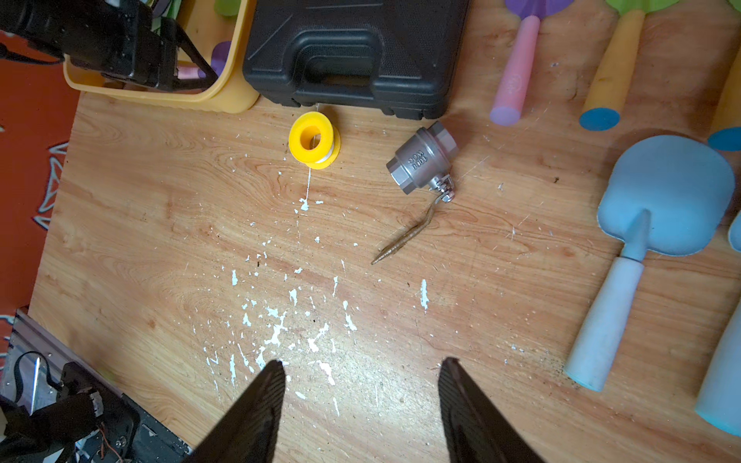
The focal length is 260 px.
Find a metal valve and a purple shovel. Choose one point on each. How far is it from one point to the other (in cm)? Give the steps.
Metal valve: pixel (418, 168), depth ≈ 24.5 cm
Purple shovel: pixel (513, 90), depth ≈ 22.8 cm
Difference across the image ≈ 10.0 cm
Depth difference = 24.5 − 22.8 = 1.7 cm
Straight-line distance = √(difference across the image² + depth difference²) = √(10.0² + 1.7²) = 10.1 cm
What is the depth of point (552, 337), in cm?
23.6
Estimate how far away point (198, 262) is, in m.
0.382
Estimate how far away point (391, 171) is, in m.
0.256
